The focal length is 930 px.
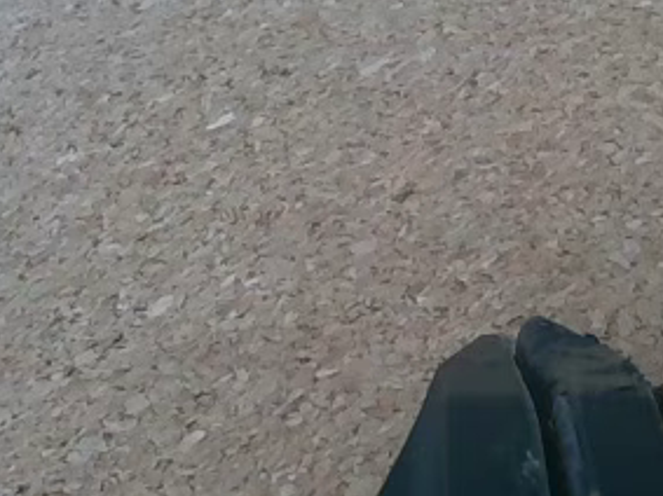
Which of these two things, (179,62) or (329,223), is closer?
(329,223)

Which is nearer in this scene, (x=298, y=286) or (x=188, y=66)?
(x=298, y=286)

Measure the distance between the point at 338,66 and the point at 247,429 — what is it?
0.066 meters

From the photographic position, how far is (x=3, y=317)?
0.131 metres

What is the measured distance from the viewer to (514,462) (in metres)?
0.071

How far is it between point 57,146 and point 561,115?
0.079 metres

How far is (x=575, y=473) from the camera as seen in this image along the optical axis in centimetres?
6.7

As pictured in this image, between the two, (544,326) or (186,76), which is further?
(186,76)

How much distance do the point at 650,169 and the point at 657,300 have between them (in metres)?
0.023

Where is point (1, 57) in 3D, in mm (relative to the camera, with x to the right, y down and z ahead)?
(-58, -34, 173)

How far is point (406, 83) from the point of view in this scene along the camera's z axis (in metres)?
0.146

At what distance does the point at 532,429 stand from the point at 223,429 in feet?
0.155

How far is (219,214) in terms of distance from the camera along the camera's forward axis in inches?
5.33

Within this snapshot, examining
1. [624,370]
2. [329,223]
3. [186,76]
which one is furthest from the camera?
[186,76]

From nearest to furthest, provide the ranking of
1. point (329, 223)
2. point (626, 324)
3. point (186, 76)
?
point (626, 324) < point (329, 223) < point (186, 76)

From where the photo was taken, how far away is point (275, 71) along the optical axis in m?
0.154

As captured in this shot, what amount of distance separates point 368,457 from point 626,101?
0.218 ft

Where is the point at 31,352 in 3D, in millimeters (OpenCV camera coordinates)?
(-39, 14, 126)

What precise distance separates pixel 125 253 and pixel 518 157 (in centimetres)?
5.7

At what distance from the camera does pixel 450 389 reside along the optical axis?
85mm

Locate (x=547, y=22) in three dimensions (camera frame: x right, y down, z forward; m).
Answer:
(0.035, -0.037, 0.149)

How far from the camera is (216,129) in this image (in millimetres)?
148

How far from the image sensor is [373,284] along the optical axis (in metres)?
0.121
